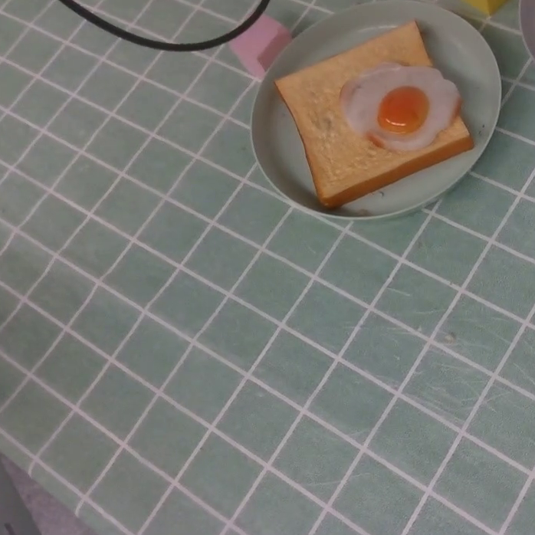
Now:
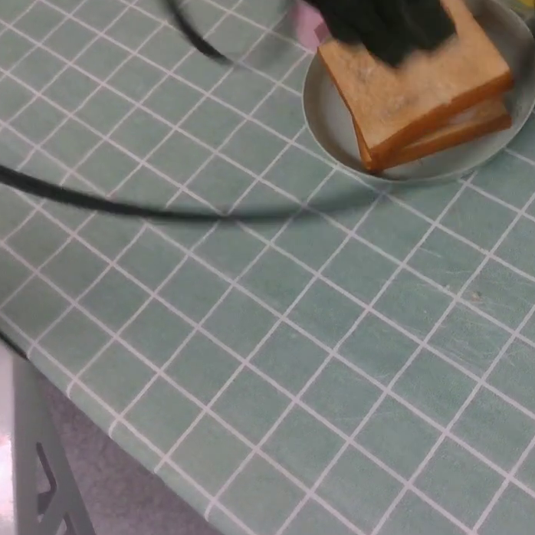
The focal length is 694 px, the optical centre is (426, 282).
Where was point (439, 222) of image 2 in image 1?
[406, 258]
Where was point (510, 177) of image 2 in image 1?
[477, 203]
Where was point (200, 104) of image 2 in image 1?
[146, 145]
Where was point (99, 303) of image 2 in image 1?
[55, 373]
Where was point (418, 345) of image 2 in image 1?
[392, 396]
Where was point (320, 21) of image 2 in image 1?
[262, 48]
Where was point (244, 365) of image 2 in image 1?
[211, 431]
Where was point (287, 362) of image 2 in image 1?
[256, 424]
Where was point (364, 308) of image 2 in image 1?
[333, 359]
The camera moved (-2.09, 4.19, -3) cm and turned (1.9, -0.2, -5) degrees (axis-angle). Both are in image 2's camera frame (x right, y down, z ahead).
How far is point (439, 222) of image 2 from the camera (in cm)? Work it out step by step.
Same point in image 1: (406, 258)
Lens distortion: small
Corrected for the turn = (406, 258) rotated by (-1.9, 0.2, 5) degrees = (410, 279)
Parallax in y = 279 - 222 = 57 px
Pixels from centre = 279 - 282 = -3 px
Depth = (focal length * move down - pixels from centre * move ahead) / parallax = (694 * 4.19 - (-3) * (-3)) / 57 = (2907.86 - 9) / 57 = 2898.86 / 57 = 50.9 cm
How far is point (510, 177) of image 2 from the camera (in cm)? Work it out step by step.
Same point in image 1: (477, 203)
Lens distortion: small
Corrected for the turn = (477, 203) rotated by (-1.9, 0.2, 5) degrees = (485, 231)
Parallax in y = 231 - 177 = 54 px
Pixels from centre = 231 - 282 = -51 px
Depth = (focal length * move down - pixels from centre * move ahead) / parallax = (694 * 4.19 - (-51) * (-3)) / 54 = (2907.86 - 153) / 54 = 2754.86 / 54 = 51.0 cm
